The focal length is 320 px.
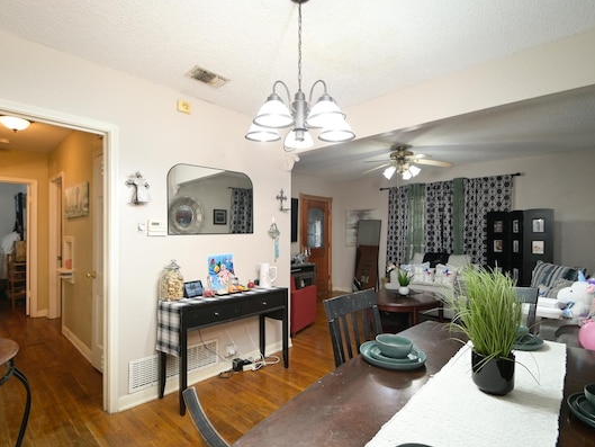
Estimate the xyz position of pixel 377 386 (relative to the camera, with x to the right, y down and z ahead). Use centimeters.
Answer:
(28, 58, 112)

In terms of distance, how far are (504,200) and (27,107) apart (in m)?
5.84

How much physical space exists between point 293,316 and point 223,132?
2273 mm

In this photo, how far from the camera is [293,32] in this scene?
1.87 metres

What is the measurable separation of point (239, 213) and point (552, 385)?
2.54 meters

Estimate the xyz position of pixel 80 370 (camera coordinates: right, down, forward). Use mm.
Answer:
(-1980, 1344, 2791)

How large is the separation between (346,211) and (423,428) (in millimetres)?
6253

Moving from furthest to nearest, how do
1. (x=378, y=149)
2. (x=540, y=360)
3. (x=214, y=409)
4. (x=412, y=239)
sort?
(x=412, y=239), (x=378, y=149), (x=214, y=409), (x=540, y=360)

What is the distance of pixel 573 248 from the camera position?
15.1 feet

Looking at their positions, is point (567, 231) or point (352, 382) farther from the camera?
point (567, 231)

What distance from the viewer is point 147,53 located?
6.77 ft

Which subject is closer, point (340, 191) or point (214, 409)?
point (214, 409)

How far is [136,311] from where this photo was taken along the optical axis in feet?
7.71

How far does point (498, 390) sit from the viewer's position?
40.8 inches

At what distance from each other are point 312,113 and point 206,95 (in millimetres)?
1639

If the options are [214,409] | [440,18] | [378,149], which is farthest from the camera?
[378,149]

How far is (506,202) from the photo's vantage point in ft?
16.6

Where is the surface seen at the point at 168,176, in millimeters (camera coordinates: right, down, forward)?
(-1056, -383, 2546)

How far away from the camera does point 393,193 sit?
20.5 ft

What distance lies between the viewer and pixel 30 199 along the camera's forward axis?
14.8 feet

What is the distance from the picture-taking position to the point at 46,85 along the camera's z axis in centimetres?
197

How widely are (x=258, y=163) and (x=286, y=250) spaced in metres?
1.00

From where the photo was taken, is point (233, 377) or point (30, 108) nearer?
point (30, 108)
